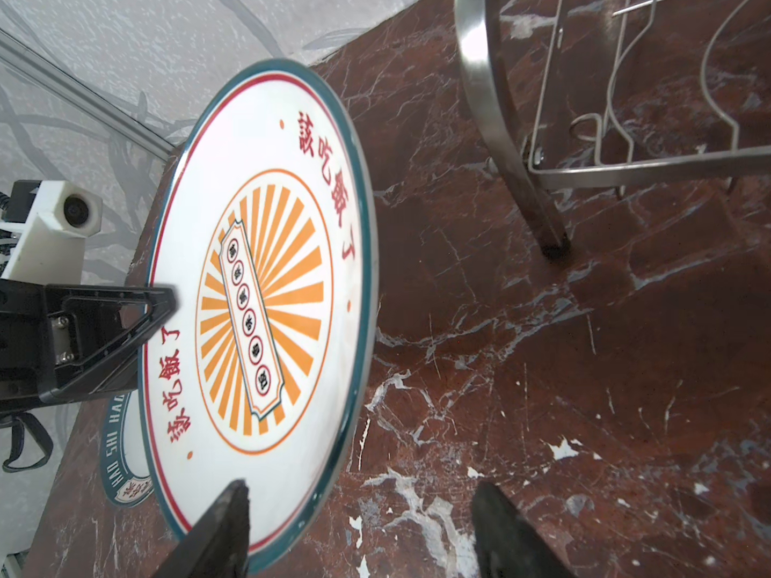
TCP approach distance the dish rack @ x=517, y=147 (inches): 3.9
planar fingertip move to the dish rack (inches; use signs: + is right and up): (+2.8, +2.7)
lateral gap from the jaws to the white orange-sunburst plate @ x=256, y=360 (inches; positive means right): -1.7
